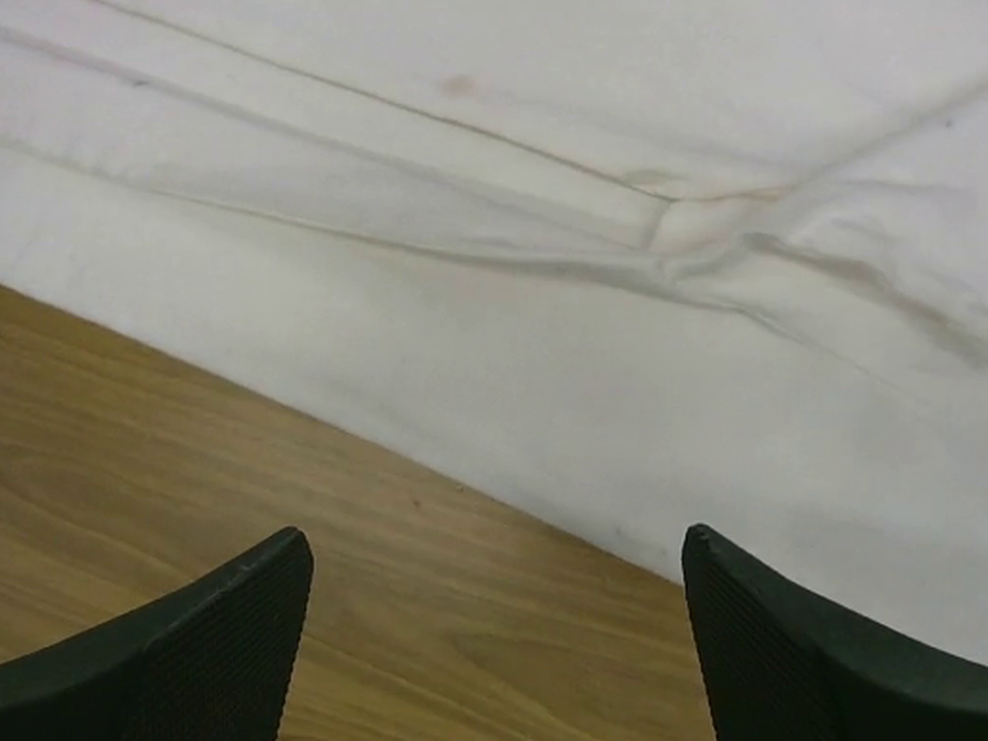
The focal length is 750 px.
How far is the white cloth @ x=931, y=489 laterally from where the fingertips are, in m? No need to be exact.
The left/right displacement of the white cloth @ x=931, y=489 relative to the tool tip is 0.12 metres right.

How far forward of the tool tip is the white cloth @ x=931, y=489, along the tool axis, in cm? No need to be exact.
The forward distance from the fingertips along the gripper's pointing direction to the white cloth @ x=931, y=489 is 5 centimetres.

